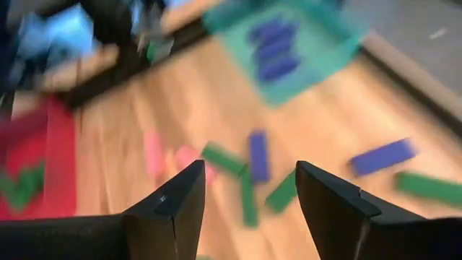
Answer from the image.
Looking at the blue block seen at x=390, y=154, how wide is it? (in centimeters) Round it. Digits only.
3
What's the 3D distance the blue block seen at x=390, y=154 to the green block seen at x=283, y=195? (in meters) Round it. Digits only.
0.15
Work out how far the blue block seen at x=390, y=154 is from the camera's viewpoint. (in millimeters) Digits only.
303
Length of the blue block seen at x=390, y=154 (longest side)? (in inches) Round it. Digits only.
3
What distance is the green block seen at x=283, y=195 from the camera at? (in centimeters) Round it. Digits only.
31
